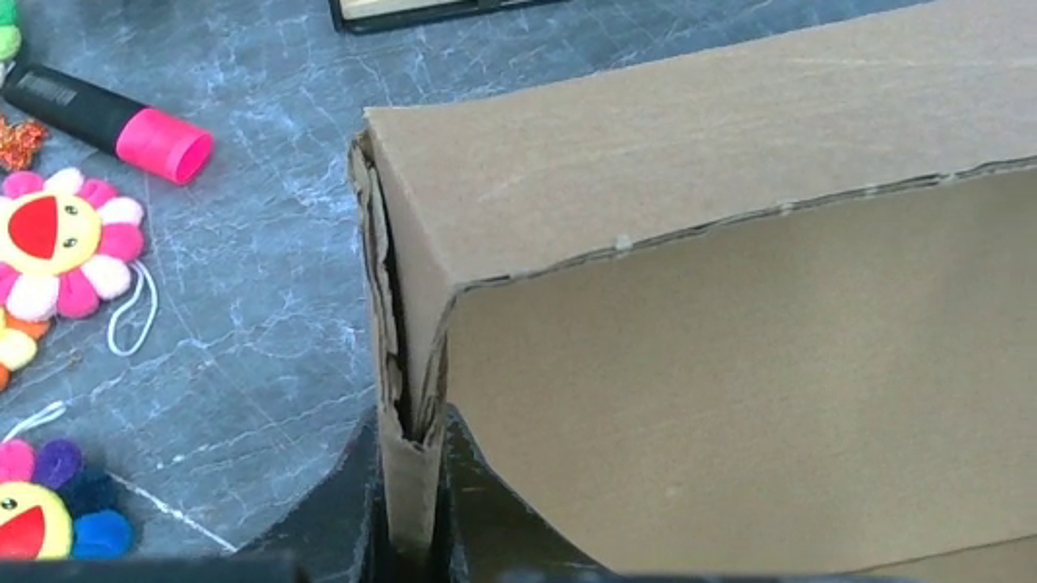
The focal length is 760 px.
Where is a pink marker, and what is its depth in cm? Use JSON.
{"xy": [136, 133], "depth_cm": 31.8}
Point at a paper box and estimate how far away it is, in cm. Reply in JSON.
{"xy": [715, 292], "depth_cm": 17.4}
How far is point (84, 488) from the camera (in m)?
0.260
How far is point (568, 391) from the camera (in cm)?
18.1
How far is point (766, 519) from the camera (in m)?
0.215
